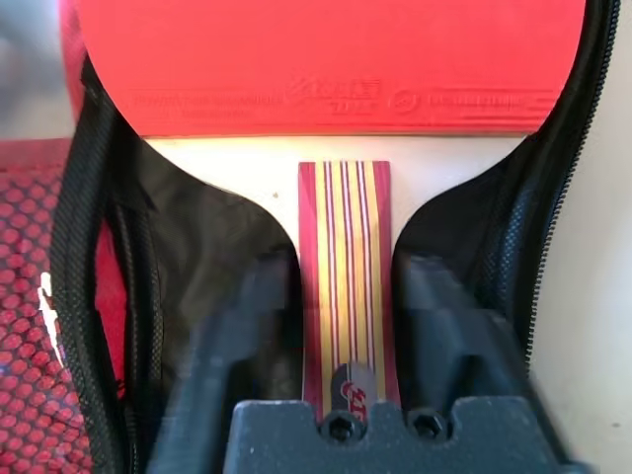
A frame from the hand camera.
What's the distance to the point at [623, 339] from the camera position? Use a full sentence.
The distance from the camera to the point at [623, 339] comes out to 12.2 centimetres.

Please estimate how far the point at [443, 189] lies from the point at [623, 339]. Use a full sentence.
A string stretched from the point at [443, 189] to the point at [623, 339] would measure 7.9 centimetres.

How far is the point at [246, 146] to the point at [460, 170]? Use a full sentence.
The distance of the point at [246, 146] from the point at [460, 170] is about 5.9 centimetres.

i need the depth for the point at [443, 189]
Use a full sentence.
The estimated depth of the point at [443, 189] from the camera is 10.8 centimetres.

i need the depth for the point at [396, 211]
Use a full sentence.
The camera is separated from the point at [396, 211] by 10.7 centimetres.

